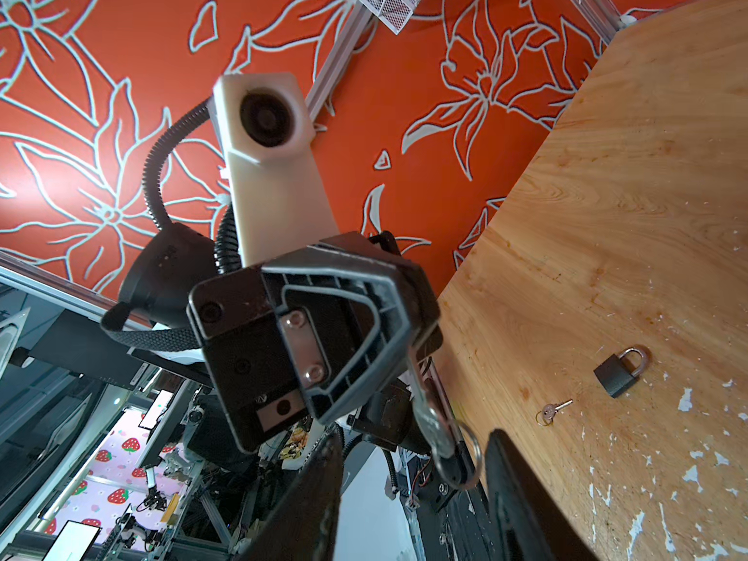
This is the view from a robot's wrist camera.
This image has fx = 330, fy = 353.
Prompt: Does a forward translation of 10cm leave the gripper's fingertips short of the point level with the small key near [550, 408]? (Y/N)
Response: Y

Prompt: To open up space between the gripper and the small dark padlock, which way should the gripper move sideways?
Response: Left

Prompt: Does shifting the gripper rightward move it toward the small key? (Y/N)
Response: Y

